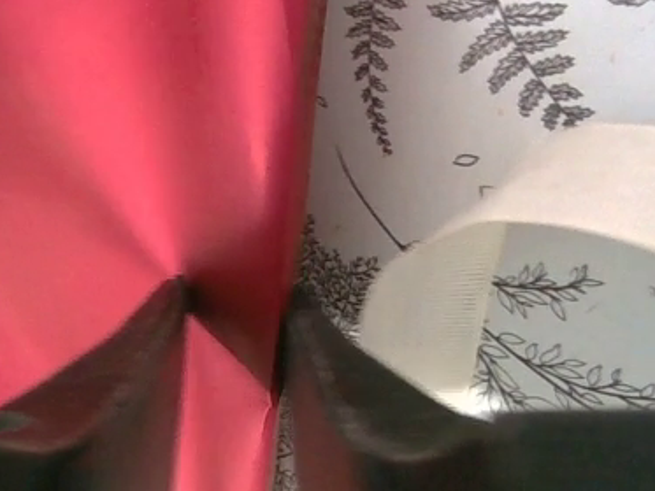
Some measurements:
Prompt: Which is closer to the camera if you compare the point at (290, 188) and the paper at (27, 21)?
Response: The point at (290, 188)

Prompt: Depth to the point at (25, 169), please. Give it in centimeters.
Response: 18.3 centimeters

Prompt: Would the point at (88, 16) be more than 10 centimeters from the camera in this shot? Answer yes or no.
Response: Yes

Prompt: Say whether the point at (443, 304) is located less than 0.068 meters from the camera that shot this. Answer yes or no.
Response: No

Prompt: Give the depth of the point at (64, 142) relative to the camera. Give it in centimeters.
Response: 17.0 centimeters

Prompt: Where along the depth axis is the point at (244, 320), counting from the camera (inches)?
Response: 5.9 inches

